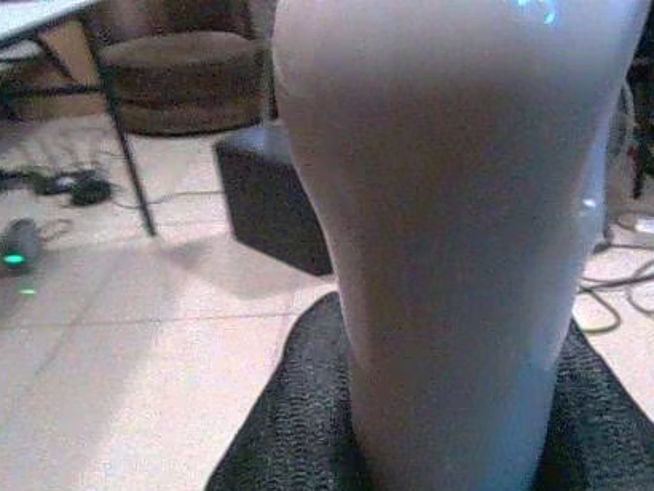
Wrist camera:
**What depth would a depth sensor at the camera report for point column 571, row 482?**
about 2.5 inches

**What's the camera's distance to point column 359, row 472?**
about 2.4 inches

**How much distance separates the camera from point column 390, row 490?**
about 2.3 inches

